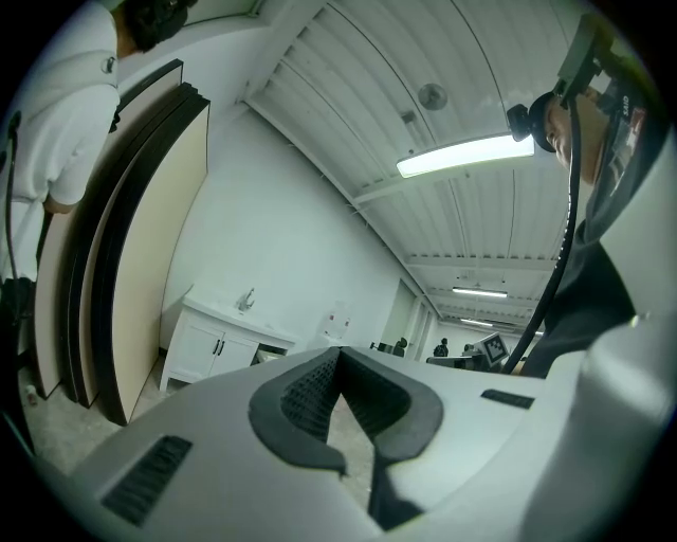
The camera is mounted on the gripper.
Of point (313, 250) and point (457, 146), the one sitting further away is point (313, 250).
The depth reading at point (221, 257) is 4.5 ft.
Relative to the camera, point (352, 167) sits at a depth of 6.5 ft.
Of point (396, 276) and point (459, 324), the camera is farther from point (459, 324).
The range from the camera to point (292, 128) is 5.1 ft.
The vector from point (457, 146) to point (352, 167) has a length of 4.6 ft.
